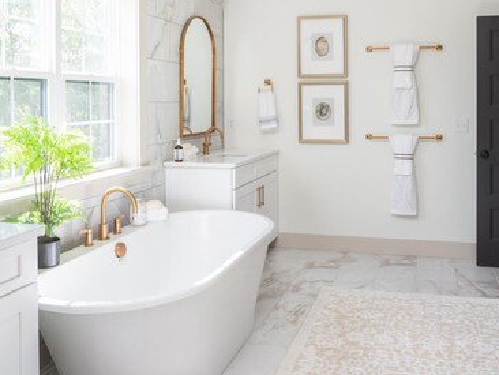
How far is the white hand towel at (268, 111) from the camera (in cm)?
499.2
